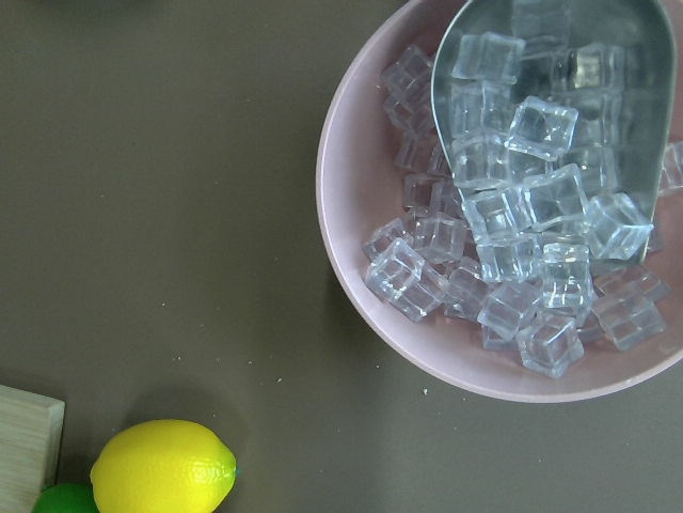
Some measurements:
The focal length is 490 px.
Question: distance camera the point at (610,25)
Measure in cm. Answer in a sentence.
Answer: Seen from the camera, the point at (610,25) lies at a depth of 22 centimetres.

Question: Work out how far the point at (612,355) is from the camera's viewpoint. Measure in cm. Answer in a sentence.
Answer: The camera is separated from the point at (612,355) by 24 centimetres.

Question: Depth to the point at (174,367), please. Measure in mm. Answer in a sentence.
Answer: The point at (174,367) appears at a camera distance of 353 millimetres.

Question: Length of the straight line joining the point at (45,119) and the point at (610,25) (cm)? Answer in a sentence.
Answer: The actual distance between the point at (45,119) and the point at (610,25) is close to 36 centimetres.

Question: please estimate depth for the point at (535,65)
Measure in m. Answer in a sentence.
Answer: The camera sees the point at (535,65) at a depth of 0.23 metres.

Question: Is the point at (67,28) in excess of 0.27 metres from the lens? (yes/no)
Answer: Yes.

